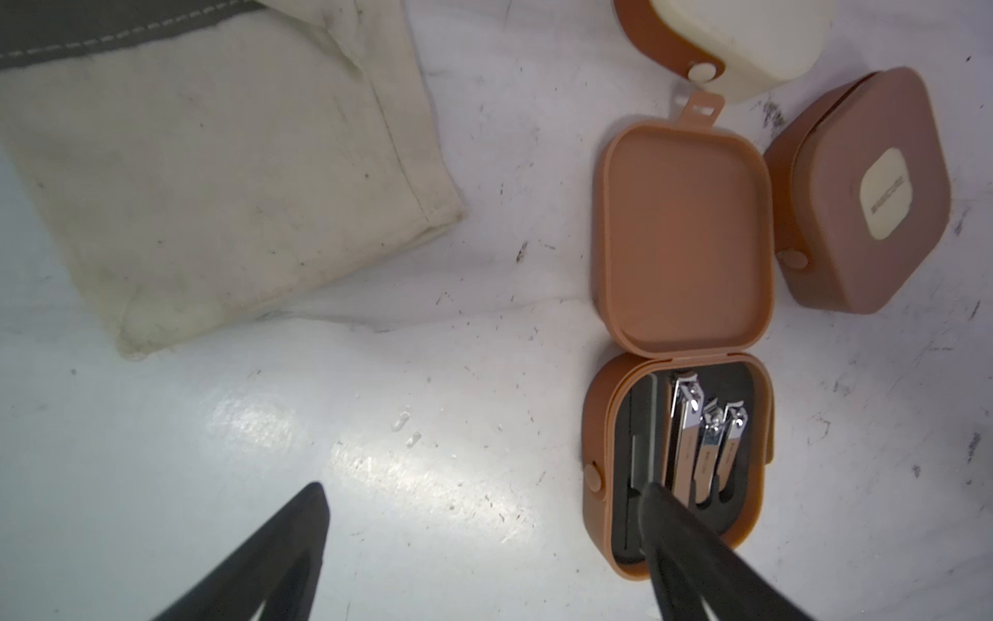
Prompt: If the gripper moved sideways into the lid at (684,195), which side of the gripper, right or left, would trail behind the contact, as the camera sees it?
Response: Left.

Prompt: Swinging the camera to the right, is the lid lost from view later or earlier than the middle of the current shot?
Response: Later.

